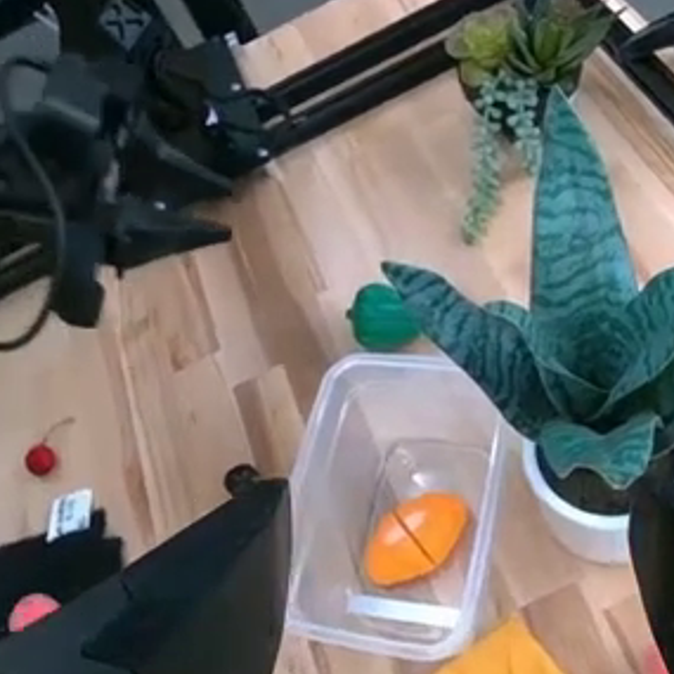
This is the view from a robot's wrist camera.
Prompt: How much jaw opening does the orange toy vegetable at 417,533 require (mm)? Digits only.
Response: 44

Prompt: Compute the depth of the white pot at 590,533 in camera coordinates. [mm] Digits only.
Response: 422

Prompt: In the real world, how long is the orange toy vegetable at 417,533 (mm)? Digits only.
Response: 72

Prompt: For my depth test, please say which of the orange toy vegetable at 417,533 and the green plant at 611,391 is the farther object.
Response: orange toy vegetable

